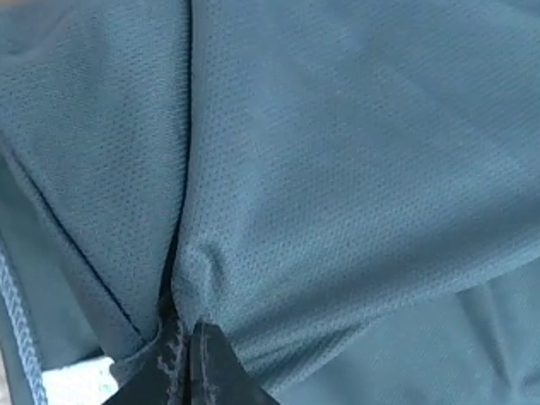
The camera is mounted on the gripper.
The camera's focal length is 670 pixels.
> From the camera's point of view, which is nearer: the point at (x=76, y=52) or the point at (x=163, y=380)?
The point at (x=163, y=380).
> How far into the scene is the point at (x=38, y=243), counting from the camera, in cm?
I'd estimate 17.8cm.
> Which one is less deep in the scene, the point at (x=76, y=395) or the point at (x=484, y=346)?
The point at (x=76, y=395) is nearer the lens.
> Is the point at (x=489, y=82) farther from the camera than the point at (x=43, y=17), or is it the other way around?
The point at (x=489, y=82) is deeper.
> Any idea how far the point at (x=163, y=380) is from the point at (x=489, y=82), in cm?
Just about 13.6cm.
